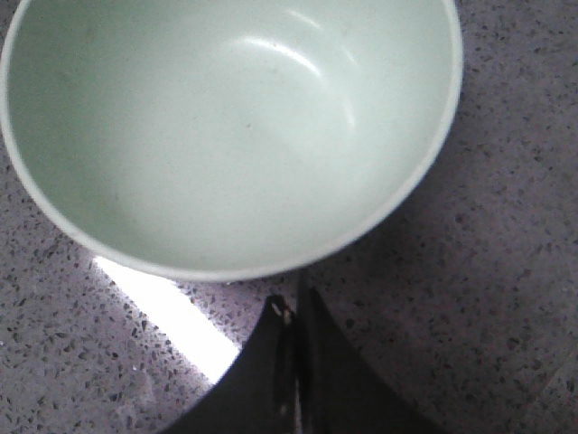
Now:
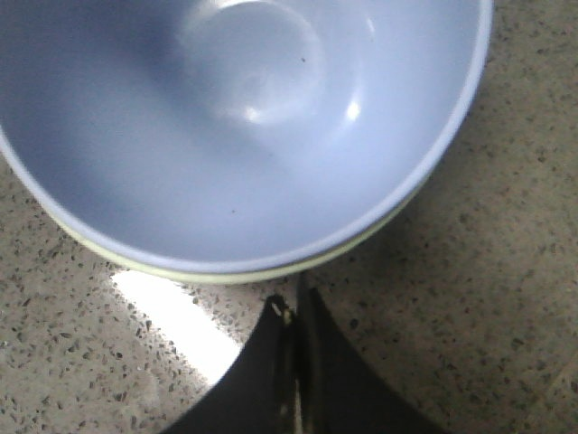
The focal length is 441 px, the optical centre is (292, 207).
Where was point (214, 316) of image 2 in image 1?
[210, 316]
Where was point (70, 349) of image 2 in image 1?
[66, 349]
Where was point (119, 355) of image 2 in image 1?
[115, 355]
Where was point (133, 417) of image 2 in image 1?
[128, 417]
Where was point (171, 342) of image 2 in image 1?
[167, 341]
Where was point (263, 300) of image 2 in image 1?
[260, 300]
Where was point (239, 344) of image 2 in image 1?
[236, 344]
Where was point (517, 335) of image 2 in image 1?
[513, 335]
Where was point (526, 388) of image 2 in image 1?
[523, 387]
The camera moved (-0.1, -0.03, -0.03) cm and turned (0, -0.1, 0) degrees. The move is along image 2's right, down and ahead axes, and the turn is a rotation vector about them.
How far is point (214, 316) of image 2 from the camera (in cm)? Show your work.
Match in image 1: (210, 316)
Lens distortion: small
Without the rotation = (210, 316) rotated by (0, 0.1, 0) degrees = (211, 316)
Disparity in x = 211 - 214 = -3 px, too small to triangulate
Depth: about 15.8 cm
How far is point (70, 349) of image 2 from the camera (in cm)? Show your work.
Match in image 1: (66, 349)
Lens distortion: small
Without the rotation = (66, 349) rotated by (0, 0.1, 0) degrees = (67, 349)
Disparity in x = 67 - 70 = -3 px, too small to triangulate
Depth: about 15.9 cm
